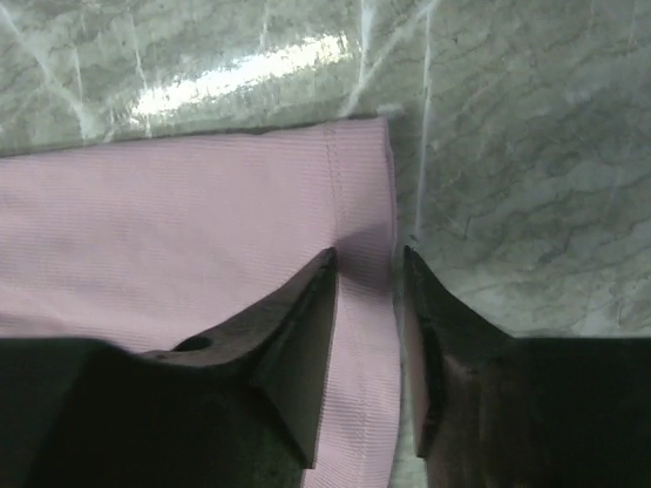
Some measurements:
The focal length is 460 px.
required lateral move for the pink cloth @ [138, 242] - left
the pink cloth distance to camera - 173 mm
